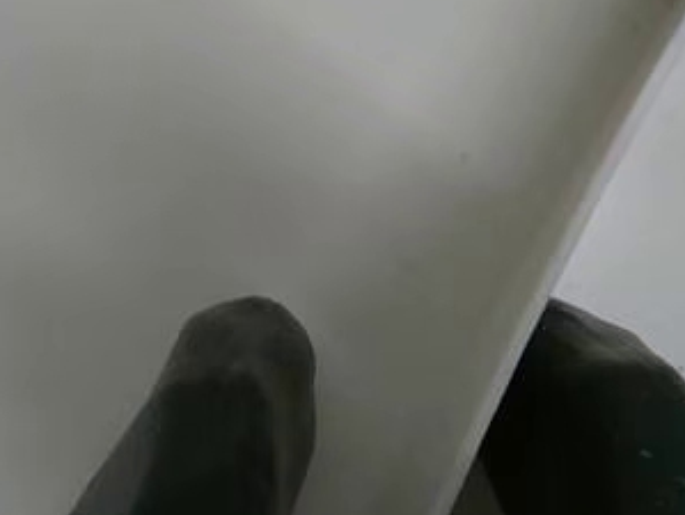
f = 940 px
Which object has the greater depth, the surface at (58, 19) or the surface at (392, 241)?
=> surface at (58, 19)
